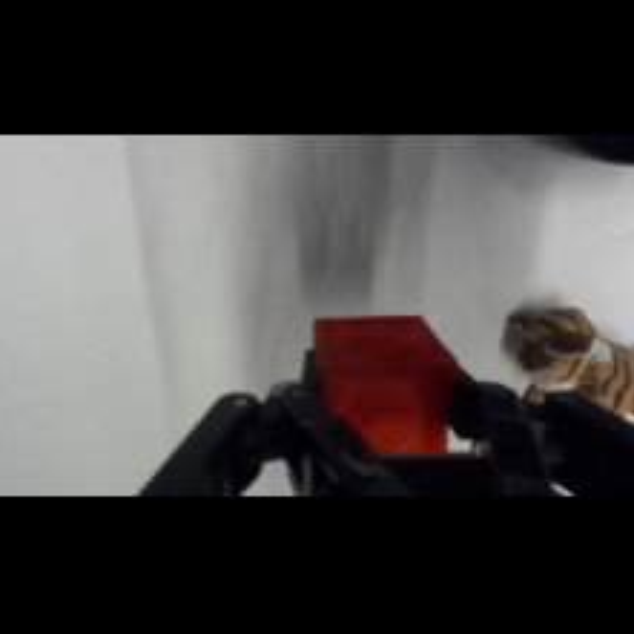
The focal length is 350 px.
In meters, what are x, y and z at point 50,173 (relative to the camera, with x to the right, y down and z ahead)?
(-0.208, -0.112, 0.271)

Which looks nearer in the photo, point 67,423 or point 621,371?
point 621,371

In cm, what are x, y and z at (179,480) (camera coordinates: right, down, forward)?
(-3.1, 3.7, 7.9)

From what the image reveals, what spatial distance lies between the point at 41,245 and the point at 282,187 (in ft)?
0.672

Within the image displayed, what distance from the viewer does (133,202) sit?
0.278m

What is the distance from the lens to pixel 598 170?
273 millimetres

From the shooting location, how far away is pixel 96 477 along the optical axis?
0.355 metres

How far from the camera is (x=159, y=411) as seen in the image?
333 mm

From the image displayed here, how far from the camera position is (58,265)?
29.2cm

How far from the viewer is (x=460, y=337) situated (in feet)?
1.022

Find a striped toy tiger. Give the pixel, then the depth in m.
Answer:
(575, 365), 0.259 m

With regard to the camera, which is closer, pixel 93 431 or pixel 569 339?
pixel 569 339

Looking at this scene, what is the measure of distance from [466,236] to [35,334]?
38.3 centimetres

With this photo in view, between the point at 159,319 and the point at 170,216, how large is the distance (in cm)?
9.0

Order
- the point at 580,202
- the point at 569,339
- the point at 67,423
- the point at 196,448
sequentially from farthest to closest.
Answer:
1. the point at 67,423
2. the point at 580,202
3. the point at 569,339
4. the point at 196,448

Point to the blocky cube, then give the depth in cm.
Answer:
(385,385), 12.7 cm

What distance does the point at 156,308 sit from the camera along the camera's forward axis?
0.993 feet

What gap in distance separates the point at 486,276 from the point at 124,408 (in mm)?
352

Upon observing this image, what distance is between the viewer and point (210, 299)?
30.1 cm
